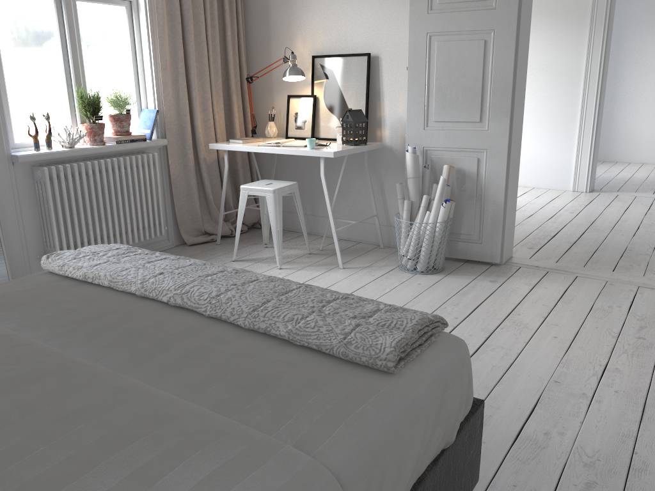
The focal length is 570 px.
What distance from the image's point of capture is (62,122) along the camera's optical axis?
143 inches

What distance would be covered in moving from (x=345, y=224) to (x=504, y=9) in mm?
1881

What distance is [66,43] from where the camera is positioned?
11.6 ft

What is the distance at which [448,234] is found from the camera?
3.64 metres

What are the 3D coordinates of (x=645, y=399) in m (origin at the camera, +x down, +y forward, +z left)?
(0.60, 2.19, -1.23)

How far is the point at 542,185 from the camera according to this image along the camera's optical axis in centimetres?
649

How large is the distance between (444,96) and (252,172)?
1782 millimetres

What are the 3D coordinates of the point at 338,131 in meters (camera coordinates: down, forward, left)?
(-0.83, 4.20, -0.08)

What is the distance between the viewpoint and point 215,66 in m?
4.32

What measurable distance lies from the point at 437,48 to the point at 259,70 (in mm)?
1595

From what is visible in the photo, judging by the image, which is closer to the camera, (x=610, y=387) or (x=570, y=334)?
(x=610, y=387)

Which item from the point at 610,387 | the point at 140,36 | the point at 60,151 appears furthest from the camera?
the point at 140,36

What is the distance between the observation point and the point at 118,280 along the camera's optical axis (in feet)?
5.93

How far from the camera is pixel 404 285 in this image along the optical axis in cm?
345

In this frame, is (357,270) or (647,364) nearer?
(647,364)

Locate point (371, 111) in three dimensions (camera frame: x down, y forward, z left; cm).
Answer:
(-95, 410, -32)

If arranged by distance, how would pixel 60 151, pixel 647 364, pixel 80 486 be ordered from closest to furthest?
pixel 80 486, pixel 647 364, pixel 60 151

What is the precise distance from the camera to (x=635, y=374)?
2.37 metres

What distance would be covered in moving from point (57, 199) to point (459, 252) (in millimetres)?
2579

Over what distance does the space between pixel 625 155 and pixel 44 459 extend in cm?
909

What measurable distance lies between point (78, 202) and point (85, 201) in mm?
47

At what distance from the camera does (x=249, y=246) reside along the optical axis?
4330 millimetres

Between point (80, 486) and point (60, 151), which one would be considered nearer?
point (80, 486)
